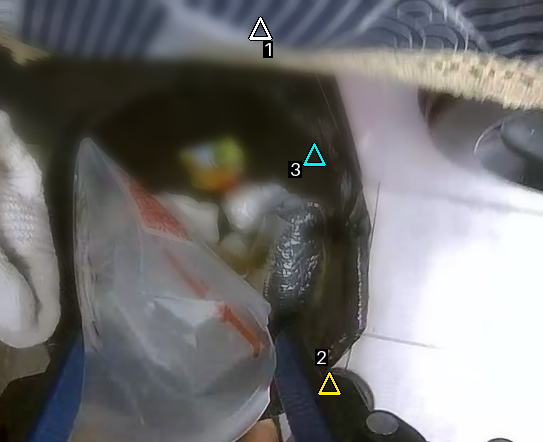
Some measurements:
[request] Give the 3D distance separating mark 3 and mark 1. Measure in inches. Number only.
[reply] 3.7
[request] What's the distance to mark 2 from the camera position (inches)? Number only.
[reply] 3.7
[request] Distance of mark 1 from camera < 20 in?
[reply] Yes.
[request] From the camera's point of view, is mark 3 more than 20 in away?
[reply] No.
